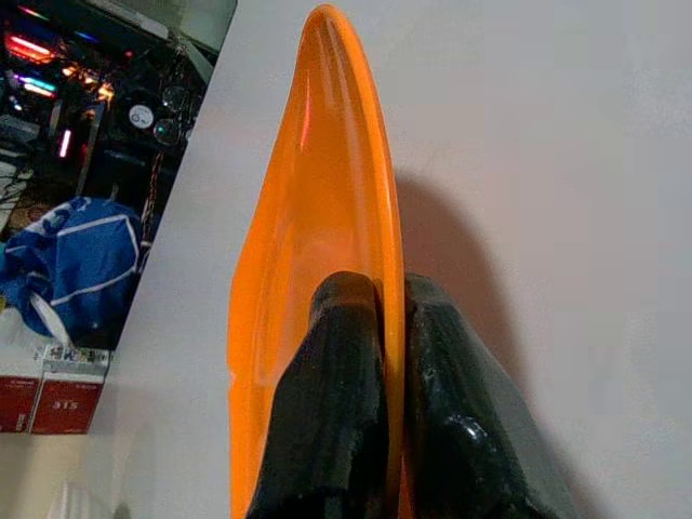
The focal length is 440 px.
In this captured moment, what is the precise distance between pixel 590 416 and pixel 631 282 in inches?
1.21

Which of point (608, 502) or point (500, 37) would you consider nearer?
point (608, 502)

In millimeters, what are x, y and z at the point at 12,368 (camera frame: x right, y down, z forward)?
(-627, 214, 811)

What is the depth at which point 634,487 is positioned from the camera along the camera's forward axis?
85mm

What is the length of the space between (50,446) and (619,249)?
105.7 cm

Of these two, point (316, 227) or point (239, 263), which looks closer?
point (316, 227)

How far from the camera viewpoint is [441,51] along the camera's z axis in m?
0.182

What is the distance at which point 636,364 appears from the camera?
90 millimetres

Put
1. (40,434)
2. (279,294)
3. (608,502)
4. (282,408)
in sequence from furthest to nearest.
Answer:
1. (40,434)
2. (279,294)
3. (608,502)
4. (282,408)

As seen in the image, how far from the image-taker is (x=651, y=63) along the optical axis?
0.348 feet

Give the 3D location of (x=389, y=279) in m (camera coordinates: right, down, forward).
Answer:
(0.007, 0.004, 0.076)

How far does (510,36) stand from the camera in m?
0.149

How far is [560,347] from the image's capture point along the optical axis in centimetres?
10.4

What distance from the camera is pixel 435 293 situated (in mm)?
79

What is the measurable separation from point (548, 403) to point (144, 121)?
1.002 m

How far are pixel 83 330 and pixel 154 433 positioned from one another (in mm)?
549

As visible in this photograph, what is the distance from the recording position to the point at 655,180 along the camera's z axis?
9.8cm

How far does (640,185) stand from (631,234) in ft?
0.039

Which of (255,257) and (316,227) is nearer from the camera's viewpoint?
(316,227)

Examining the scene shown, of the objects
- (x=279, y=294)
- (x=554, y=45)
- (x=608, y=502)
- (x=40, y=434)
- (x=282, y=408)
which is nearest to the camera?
(x=282, y=408)

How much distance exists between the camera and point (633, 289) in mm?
95

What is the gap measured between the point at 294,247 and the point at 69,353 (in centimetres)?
86.5

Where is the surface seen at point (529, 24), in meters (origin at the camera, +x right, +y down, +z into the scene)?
(0.060, -0.076, 0.144)
